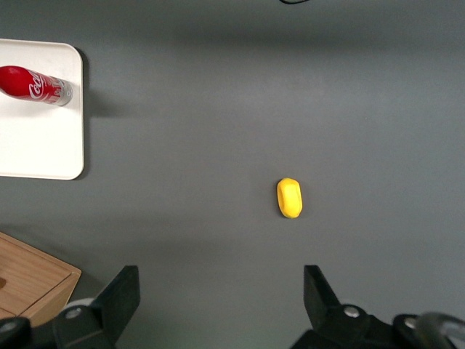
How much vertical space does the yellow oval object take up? Its top is 4.7 cm up.
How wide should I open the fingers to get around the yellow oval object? roughly 4.7 cm
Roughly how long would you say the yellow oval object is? Roughly 7.8 cm at its longest.
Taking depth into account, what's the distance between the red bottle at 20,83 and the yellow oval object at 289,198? Just about 48.9 cm.
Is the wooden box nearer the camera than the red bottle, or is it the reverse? It looks like the red bottle is nearer.
